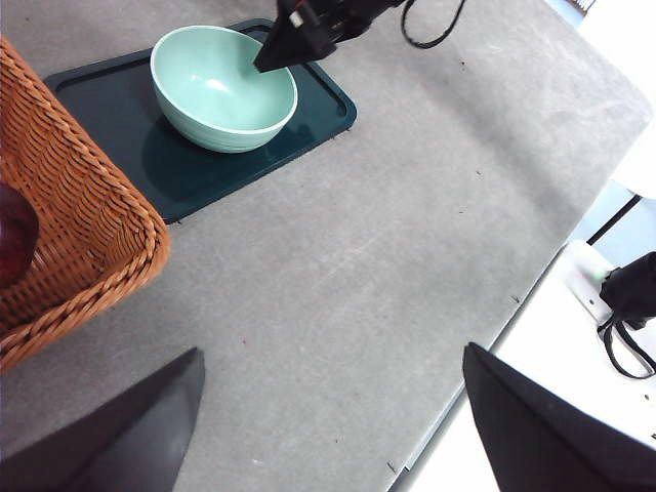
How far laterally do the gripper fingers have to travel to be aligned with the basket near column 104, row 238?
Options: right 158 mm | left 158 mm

left 158 mm

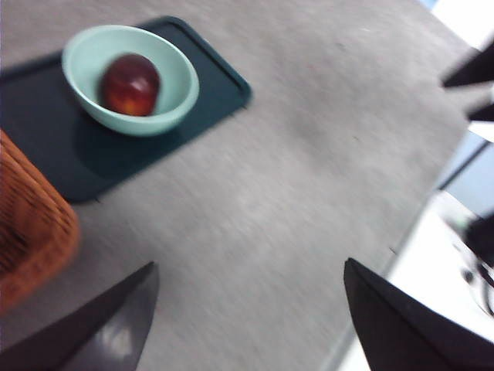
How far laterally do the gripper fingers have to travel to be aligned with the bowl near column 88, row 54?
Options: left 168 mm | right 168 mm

left 168 mm

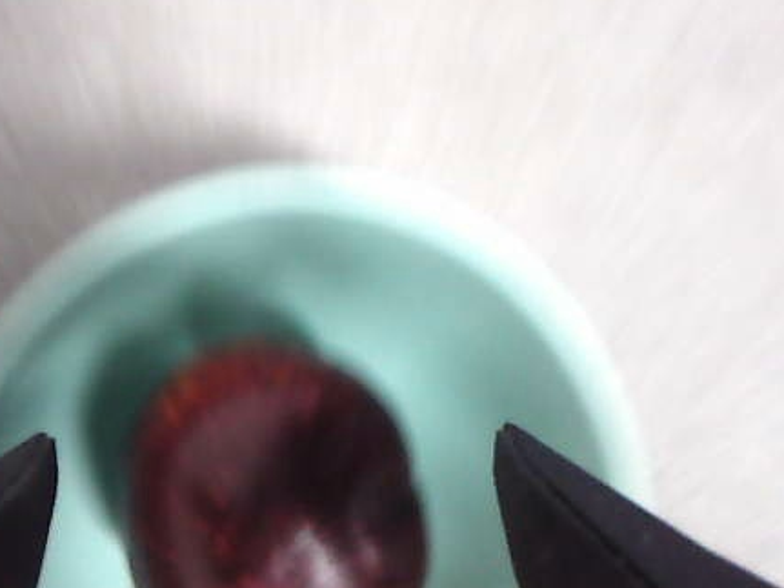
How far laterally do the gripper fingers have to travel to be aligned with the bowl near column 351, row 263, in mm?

Right 14 mm.

